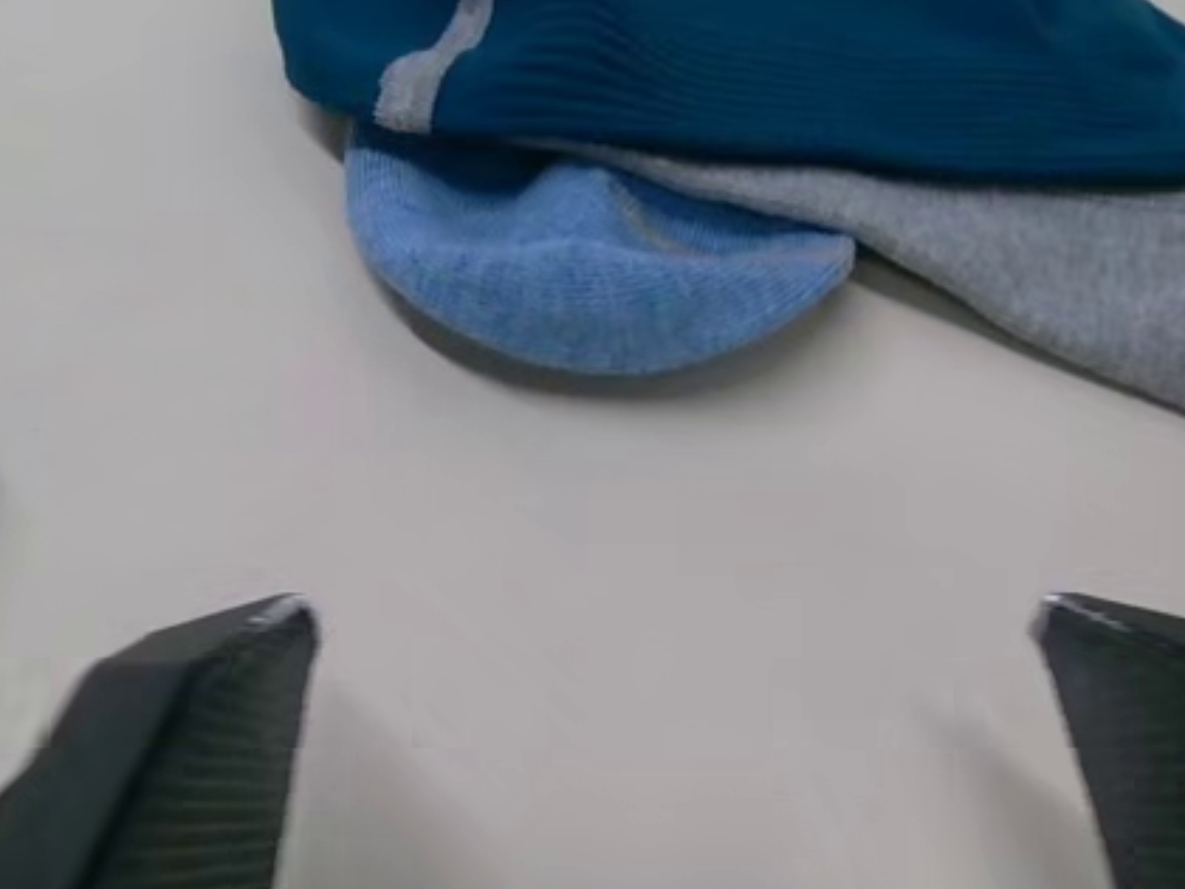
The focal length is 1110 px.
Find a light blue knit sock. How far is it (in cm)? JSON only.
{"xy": [565, 266], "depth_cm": 15.0}
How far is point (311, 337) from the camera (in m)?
0.152
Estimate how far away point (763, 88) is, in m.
0.191
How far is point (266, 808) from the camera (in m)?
0.088
